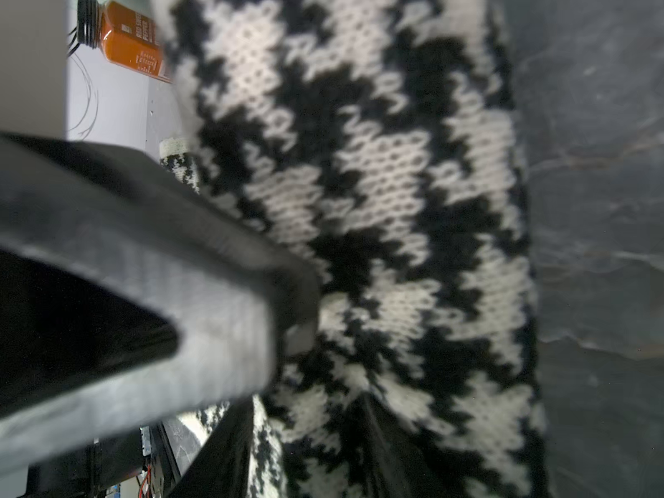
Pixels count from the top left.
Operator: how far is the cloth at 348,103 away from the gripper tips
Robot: 8.7 cm
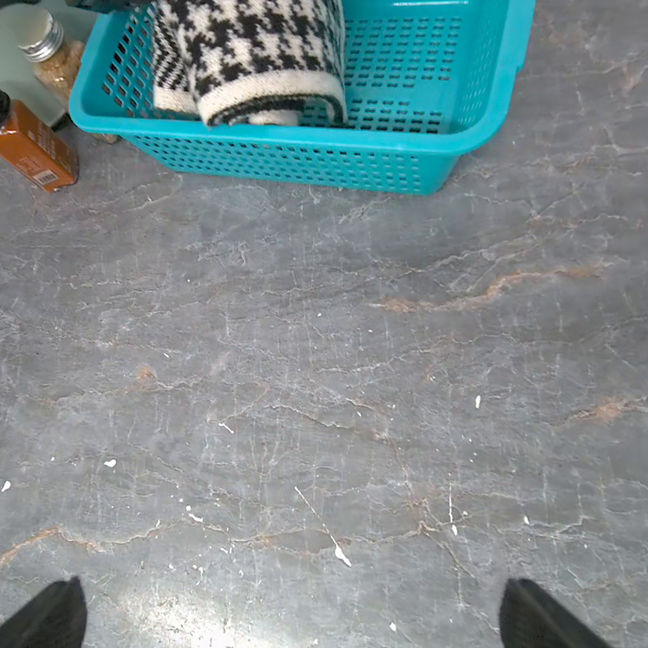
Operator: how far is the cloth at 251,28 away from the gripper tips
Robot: 34.5 cm
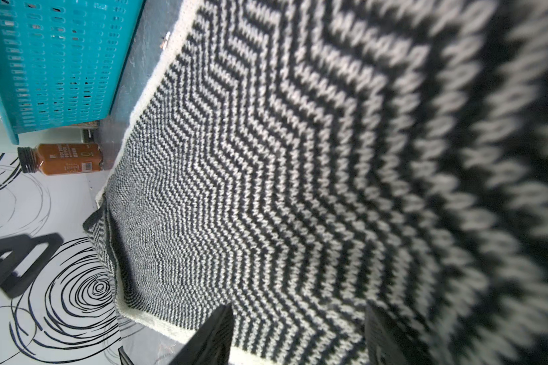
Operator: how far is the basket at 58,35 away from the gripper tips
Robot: 29.9 cm
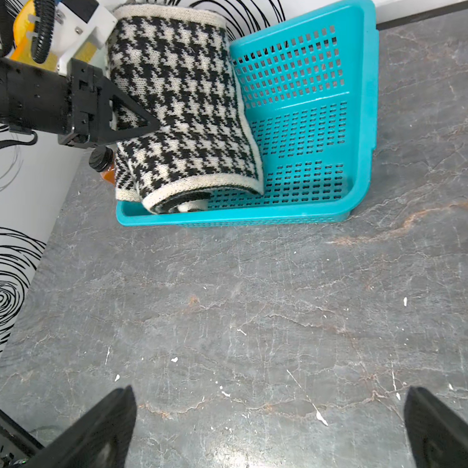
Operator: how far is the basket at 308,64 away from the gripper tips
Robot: 42.5 cm
